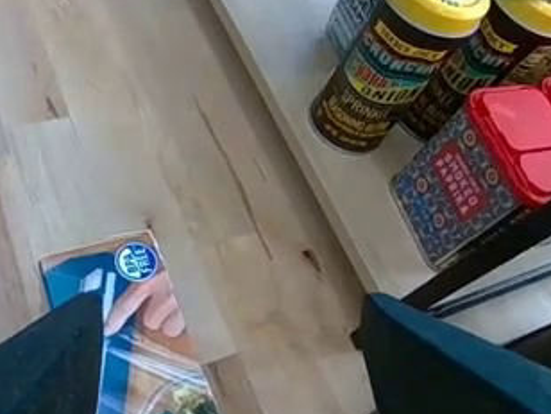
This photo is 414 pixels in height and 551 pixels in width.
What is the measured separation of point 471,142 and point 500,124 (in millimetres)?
16

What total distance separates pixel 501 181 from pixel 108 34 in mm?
278

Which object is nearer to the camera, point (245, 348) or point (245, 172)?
point (245, 348)

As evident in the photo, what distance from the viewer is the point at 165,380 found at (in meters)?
0.239

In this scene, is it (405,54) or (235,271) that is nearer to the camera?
(405,54)

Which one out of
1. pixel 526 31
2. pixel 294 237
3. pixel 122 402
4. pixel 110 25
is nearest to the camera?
pixel 122 402

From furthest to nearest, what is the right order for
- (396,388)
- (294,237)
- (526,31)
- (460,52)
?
(294,237)
(460,52)
(526,31)
(396,388)

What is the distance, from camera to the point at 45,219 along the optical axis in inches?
12.55

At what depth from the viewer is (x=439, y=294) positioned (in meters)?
0.282

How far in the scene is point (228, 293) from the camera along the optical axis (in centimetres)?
33.6

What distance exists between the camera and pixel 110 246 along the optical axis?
262 mm

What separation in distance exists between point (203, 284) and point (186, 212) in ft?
0.158

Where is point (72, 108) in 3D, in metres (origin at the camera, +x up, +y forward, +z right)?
(0.065, 0.365, -0.133)

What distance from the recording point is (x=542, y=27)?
1.007ft

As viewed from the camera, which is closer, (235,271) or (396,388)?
(396,388)

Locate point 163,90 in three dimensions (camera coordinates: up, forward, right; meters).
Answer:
(0.081, 0.398, -0.079)

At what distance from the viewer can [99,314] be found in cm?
9.6

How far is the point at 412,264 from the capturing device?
33.4 cm

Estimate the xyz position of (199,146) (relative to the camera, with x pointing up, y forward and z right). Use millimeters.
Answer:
(40, 384, -52)

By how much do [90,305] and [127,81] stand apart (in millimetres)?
322

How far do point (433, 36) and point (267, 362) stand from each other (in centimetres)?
18.6

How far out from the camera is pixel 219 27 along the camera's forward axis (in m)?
0.446

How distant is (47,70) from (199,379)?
24.2 cm
